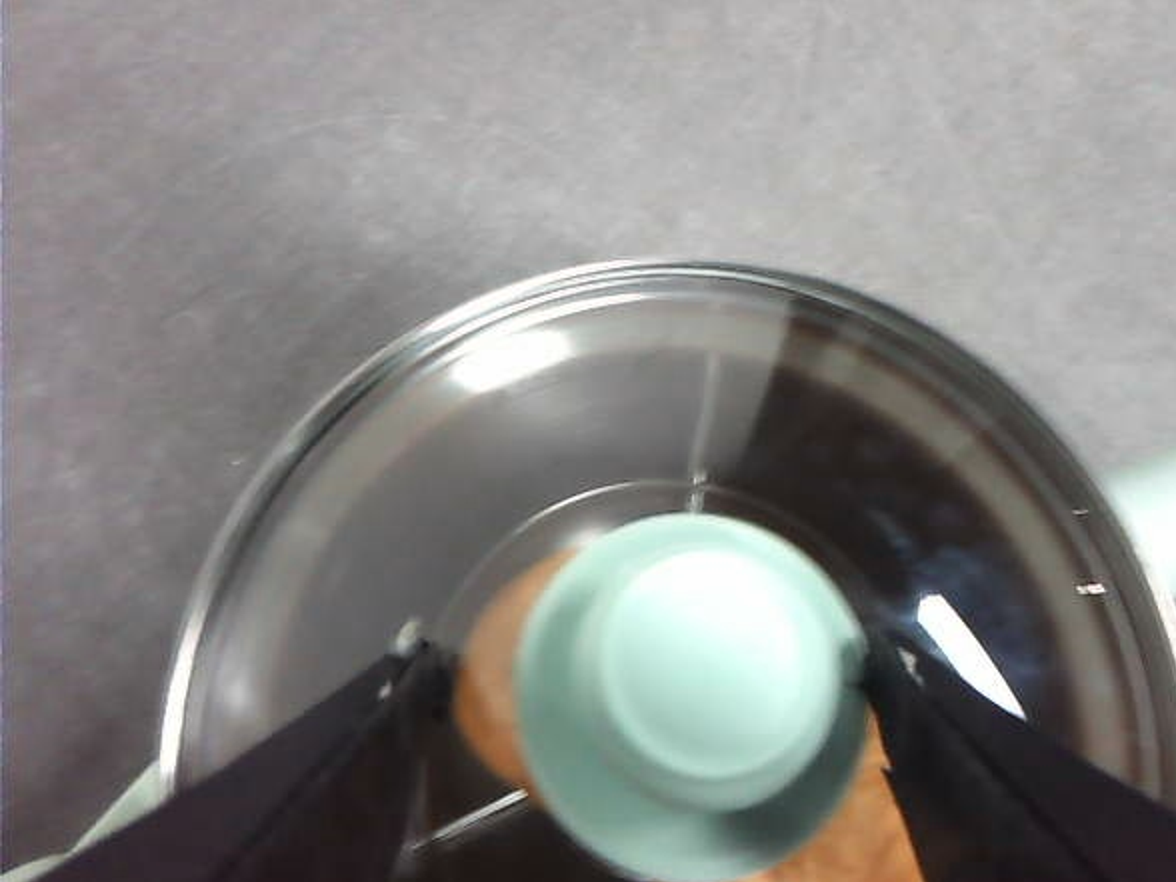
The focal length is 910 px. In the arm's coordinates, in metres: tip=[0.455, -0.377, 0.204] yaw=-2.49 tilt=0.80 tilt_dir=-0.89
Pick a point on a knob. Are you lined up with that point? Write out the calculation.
Knob: at (691, 667)
Going straight down, the gripper lands at: (662, 665)
Gap right in the picture ≈ 0.004 m
Gap up in the picture ≈ -0.003 m
Picture right, in the arm's axes = (cos(yaw), sin(yaw)) = (cos(-2.49), sin(-2.49)) = (-0.795, -0.606)
Picture up, in the arm's axes = (-sin(yaw), cos(yaw)) = (0.606, -0.795)
Move = gap right * picture right + gap up * picture up = 0.004 * (-0.795, -0.606) + (-0.003) * (0.606, -0.795) = (-0.005, 0.000) m
New position = tip + move = (0.455, -0.377) + (-0.005, 0.000) = (0.450, -0.377) m
Length of the move = sqrt((-0.005)^2 + 0.000^2) = 0.005 m
Lined up (within 0.02 m)? 0.005 < 0.02, so yes
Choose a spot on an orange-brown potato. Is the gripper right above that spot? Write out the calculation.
Orange-brown potato: at (491, 657)
Going straight down, the gripper lands at: (662, 665)
Gap right in the picture ≈ -0.032 m
Gap up in the picture ≈ 0.011 m
Picture right, in the arm's axes = (cos(yaw), sin(yaw)) = (cos(-2.49), sin(-2.49)) = (-0.795, -0.606)
Picture up, in the arm's axes = (-sin(yaw), cos(yaw)) = (0.606, -0.795)
Move = gap right * picture right + gap up * picture up = -0.032 * (-0.795, -0.606) + 0.011 * (0.606, -0.795) = (0.032, 0.011) m
New position = tip + move = (0.455, -0.377) + (0.032, 0.011) = (0.487, -0.366) m
Length of the move = sqrt(0.032^2 + 0.011^2) = 0.034 m
Lined up (within 0.02 m)? 0.034 >= 0.02, so no
